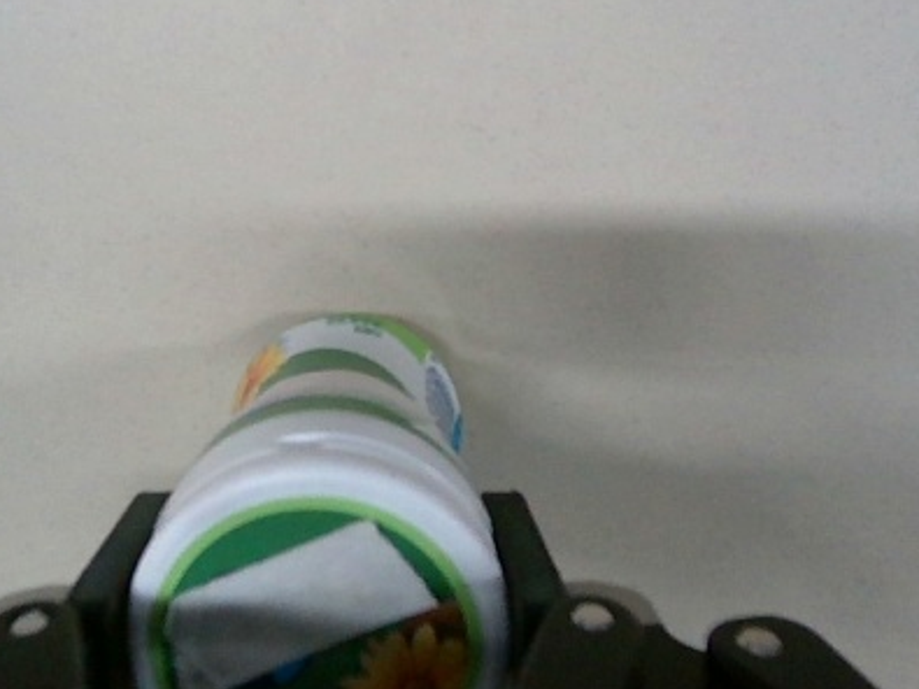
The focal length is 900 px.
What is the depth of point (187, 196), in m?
0.21
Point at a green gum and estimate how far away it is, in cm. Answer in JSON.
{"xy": [333, 436], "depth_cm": 12.9}
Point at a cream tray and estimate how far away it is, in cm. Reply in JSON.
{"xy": [380, 5], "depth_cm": 19.9}
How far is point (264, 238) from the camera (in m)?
0.21
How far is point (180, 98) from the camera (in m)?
0.20
